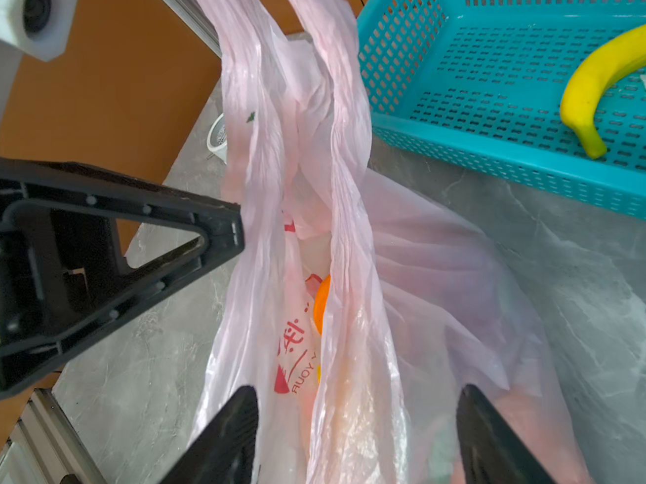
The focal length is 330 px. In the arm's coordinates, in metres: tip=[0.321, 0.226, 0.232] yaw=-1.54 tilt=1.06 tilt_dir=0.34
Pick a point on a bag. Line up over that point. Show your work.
Bag: pixel (385, 427)
Going straight down, the gripper lands at: (484, 405)
Gap right in the image ≈ -0.013 m
Gap up in the image ≈ -0.008 m
Image right, in the arm's axes = (cos(yaw), sin(yaw)) = (cos(-1.54), sin(-1.54)) = (0.031, -1.000)
Image up, in the arm's axes = (-sin(yaw), cos(yaw)) = (1.000, 0.031)
Move = gap right × image right + gap up × image up = -0.013 × (0.031, -1.000) + (-0.008) × (1.000, 0.031) = (-0.008, 0.013) m
Goal = tip + move = (0.321, 0.226) + (-0.008, 0.013) = (0.313, 0.239) m
Distance to move = √((-0.008)² + 0.013²) = 0.015 m
Lined up already (within 0.02 m)? 0.015 < 0.02, so yes
